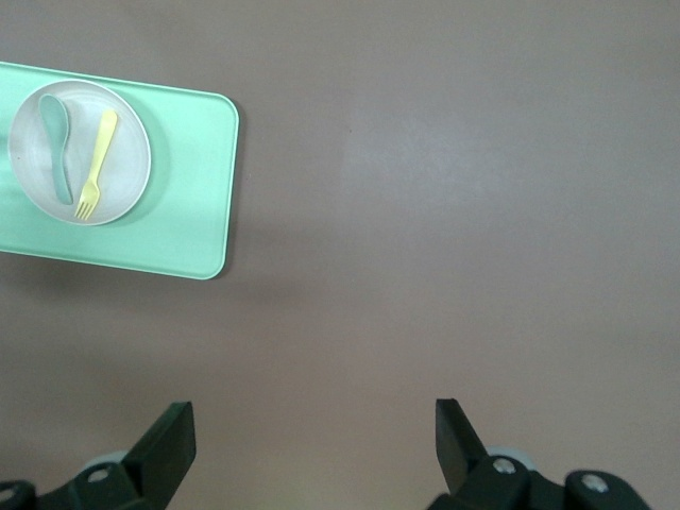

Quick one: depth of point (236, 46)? 56.4cm
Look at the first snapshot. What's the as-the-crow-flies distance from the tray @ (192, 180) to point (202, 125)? 7.9cm
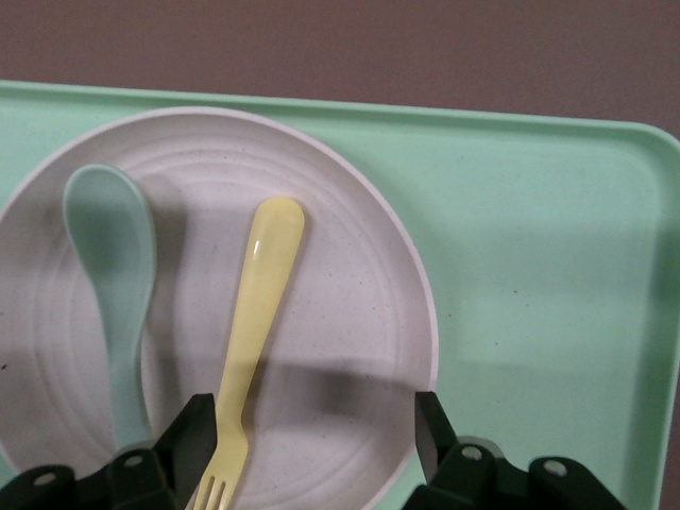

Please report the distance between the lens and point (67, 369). 19.3cm
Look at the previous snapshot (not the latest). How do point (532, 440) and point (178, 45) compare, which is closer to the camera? point (178, 45)
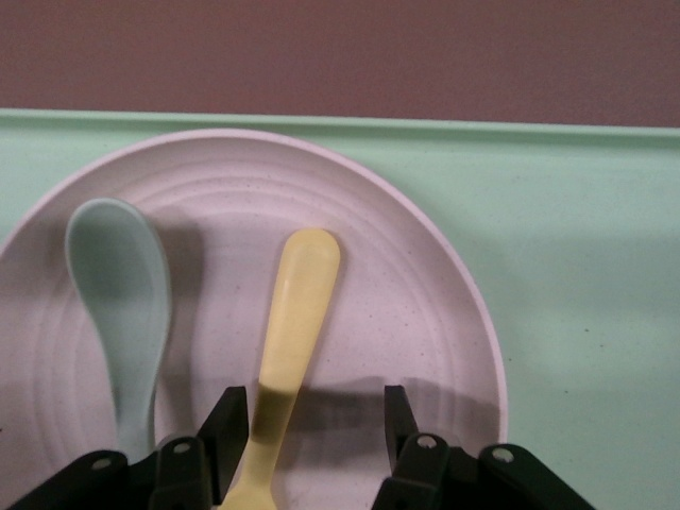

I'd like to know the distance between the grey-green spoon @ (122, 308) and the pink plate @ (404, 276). 10.8cm
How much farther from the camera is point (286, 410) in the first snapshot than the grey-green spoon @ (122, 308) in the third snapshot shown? 49.9cm
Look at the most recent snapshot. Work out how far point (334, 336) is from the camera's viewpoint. 16.6cm
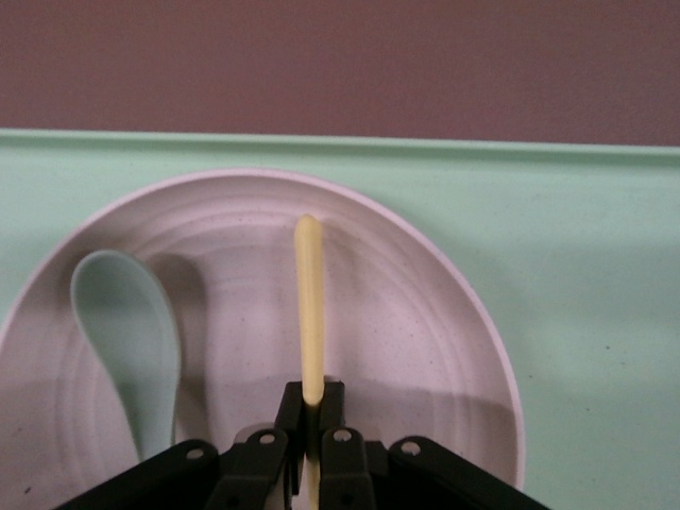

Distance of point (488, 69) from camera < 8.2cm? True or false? false
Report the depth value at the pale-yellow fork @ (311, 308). 15.4cm
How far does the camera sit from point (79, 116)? 17.7cm
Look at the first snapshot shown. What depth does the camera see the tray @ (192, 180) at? 59.2cm
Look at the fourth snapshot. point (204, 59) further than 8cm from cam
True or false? true
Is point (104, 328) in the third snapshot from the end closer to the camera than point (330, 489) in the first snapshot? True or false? true
